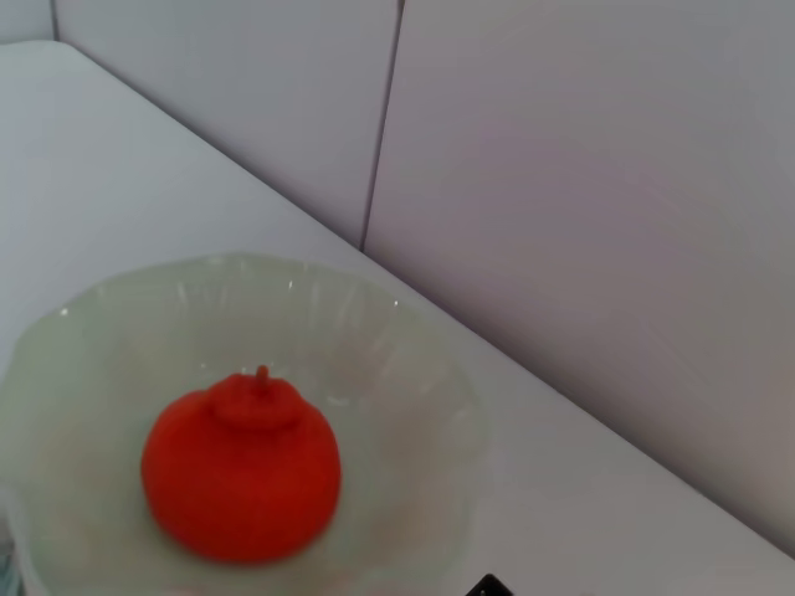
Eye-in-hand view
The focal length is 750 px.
Would you mind estimating how wide the orange at (242, 466) is, in millimetres? Number only.
82
distance from camera to the orange at (242, 466), in millimetres? Number only.
311
